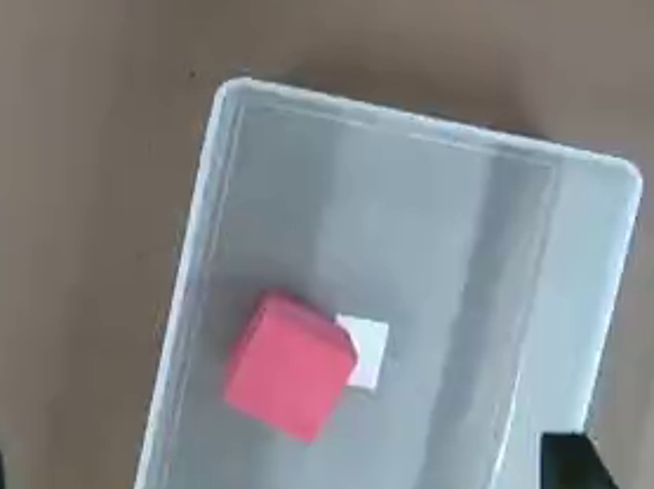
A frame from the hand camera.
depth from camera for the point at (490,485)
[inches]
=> 25.3 inches
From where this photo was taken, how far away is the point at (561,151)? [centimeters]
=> 50.7 centimeters
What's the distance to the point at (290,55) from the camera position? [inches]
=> 22.6 inches
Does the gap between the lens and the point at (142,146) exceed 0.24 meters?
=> yes
